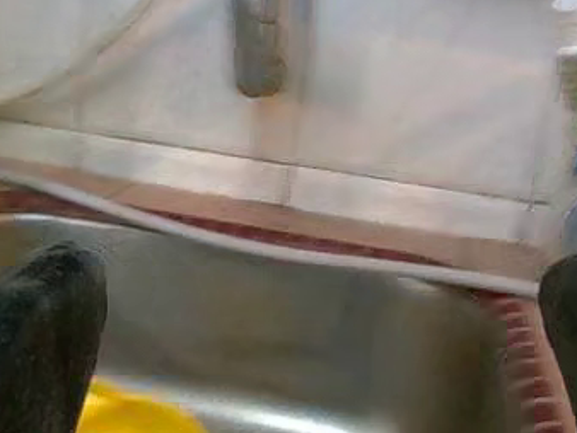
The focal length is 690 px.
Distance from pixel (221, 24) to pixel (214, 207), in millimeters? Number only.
144
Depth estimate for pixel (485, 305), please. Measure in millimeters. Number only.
434
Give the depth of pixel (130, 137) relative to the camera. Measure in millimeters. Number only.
576
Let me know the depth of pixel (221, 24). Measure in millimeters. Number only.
542
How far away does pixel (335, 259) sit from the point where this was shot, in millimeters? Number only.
477
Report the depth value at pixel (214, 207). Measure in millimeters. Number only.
544
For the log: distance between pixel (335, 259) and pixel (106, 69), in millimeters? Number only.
254
